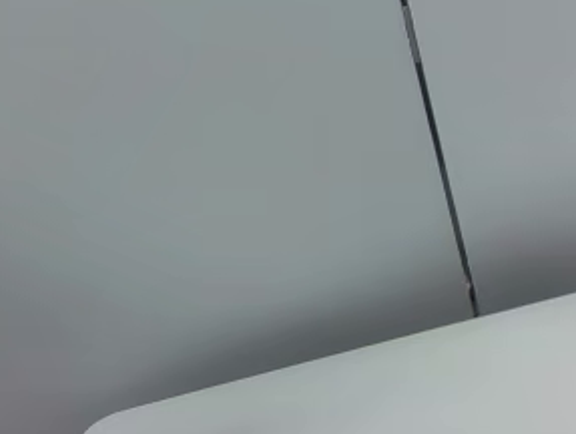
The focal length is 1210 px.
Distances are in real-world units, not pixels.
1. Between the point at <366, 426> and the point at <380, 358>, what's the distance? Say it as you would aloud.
Nine centimetres
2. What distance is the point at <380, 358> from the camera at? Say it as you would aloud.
Eighty-three centimetres
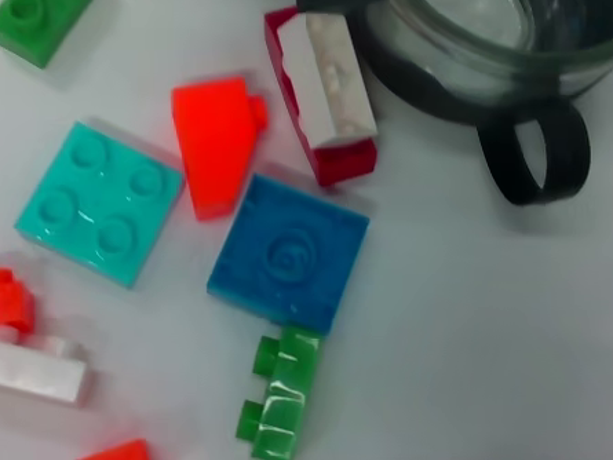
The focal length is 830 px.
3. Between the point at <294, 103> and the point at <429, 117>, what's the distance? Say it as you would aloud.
Four centimetres
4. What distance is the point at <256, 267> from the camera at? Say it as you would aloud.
Twenty-one centimetres
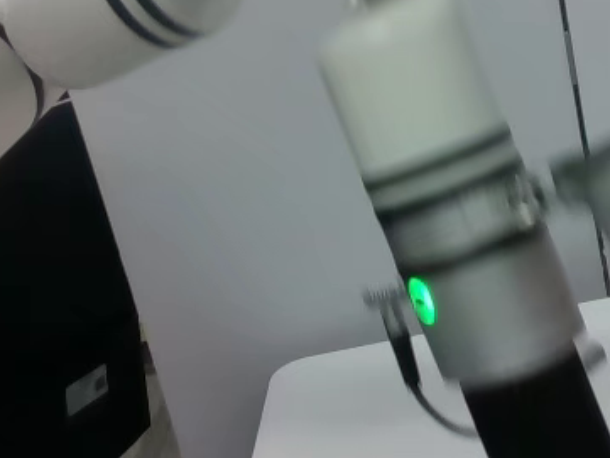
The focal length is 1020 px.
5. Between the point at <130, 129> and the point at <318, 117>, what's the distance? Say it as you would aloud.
Fifteen centimetres
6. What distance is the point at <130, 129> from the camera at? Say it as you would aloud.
Eighty-four centimetres
